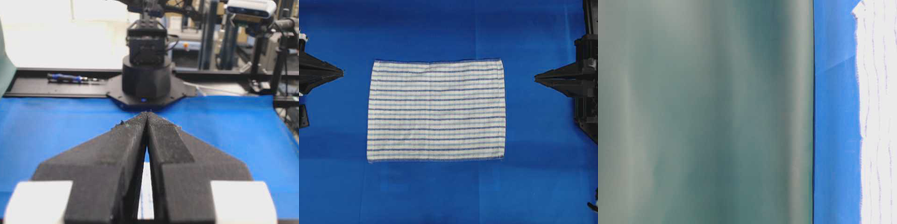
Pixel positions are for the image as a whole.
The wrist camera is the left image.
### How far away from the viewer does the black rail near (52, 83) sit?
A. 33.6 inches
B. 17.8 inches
A

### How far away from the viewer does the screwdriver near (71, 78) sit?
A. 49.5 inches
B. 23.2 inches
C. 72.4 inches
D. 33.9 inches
D

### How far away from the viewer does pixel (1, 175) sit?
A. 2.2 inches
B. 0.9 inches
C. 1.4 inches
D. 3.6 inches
D

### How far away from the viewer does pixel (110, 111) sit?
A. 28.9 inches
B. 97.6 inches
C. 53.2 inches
A

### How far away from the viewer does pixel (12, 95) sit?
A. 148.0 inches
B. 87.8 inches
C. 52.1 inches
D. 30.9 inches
D

